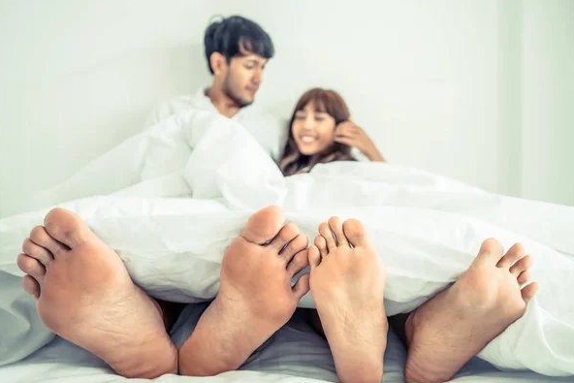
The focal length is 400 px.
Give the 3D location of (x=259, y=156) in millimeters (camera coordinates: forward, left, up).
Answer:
(814, 56, 70)

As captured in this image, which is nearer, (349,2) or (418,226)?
(418,226)

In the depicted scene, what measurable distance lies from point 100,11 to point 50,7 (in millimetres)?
131

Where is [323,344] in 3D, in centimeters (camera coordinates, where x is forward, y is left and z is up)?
(60, -5, -23)

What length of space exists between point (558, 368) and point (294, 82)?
3.50 feet

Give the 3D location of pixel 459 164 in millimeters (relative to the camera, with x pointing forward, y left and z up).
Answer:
(1286, -548, 86)

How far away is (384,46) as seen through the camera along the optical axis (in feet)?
4.25

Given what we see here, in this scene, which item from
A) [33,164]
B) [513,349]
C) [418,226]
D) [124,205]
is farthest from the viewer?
[33,164]

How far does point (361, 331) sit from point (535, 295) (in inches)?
8.7

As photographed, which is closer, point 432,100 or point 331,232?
point 331,232

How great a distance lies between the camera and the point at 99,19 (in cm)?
120

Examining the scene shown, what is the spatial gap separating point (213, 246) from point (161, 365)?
0.53ft

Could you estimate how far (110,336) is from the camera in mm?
478

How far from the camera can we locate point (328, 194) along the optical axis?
82cm

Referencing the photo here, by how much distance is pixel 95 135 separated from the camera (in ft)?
3.94

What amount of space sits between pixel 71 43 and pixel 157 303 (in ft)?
3.15

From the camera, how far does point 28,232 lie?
511mm

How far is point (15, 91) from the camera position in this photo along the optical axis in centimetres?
115

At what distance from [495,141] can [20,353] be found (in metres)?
1.31

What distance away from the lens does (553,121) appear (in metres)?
1.26

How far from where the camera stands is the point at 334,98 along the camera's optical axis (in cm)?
125

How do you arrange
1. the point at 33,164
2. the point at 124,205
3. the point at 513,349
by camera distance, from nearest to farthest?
the point at 513,349 < the point at 124,205 < the point at 33,164

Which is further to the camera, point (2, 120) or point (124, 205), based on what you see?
point (2, 120)
